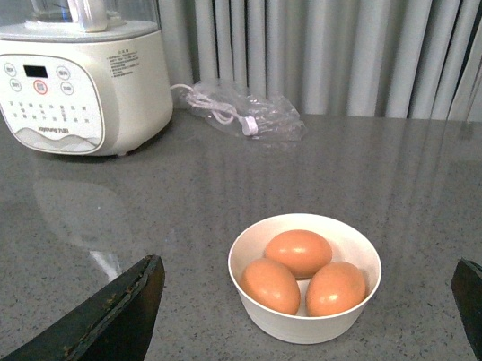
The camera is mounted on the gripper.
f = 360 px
22cm forward along the gripper axis — would that still leave it short of the white bowl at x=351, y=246?
no

For alignment with the white bowl, what lateral step should the arm take? Reply in plain English.
Something like 5.9cm to the right.

